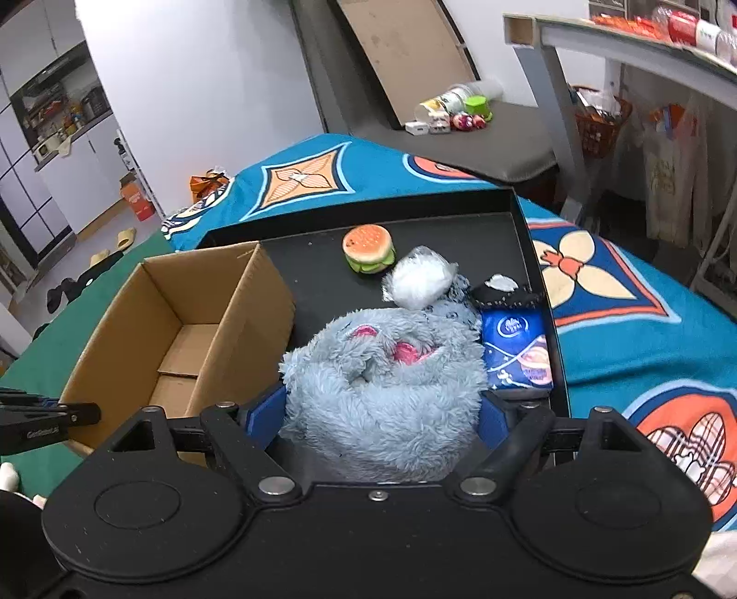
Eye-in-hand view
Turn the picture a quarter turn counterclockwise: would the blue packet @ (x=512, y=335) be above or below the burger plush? above
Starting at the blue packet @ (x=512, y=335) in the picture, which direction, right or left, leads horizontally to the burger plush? left
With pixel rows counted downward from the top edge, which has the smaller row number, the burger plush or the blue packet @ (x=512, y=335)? the burger plush
